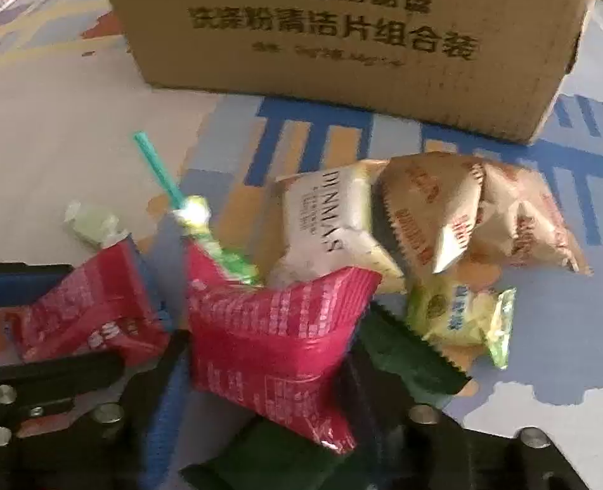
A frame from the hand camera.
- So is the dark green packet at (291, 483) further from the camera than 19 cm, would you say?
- No
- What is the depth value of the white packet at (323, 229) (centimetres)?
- Approx. 13.1 cm
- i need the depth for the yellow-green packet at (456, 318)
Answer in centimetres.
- Approx. 12.7 cm
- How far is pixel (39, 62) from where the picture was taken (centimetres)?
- Approx. 27.0 cm
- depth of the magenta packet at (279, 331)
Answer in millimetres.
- Approx. 96 mm
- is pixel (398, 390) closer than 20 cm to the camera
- Yes
